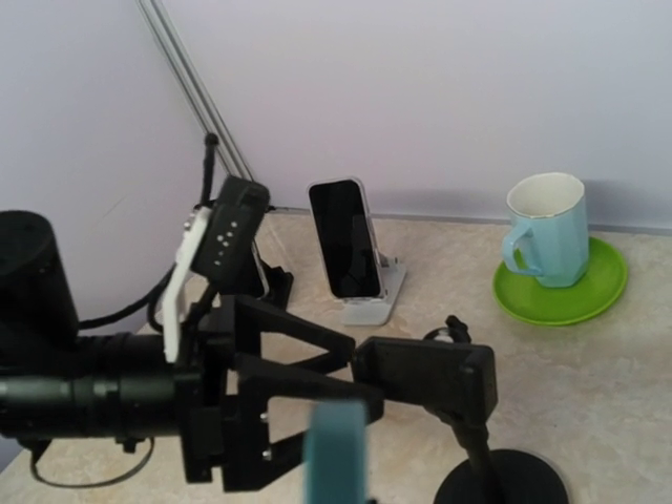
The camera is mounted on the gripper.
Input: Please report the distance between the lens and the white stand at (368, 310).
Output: 67.5 centimeters.
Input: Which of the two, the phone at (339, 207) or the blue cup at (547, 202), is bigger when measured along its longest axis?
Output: The phone.
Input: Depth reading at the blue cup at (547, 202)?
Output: 57.1 centimeters.
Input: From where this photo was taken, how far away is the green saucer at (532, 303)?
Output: 57.3 centimeters.
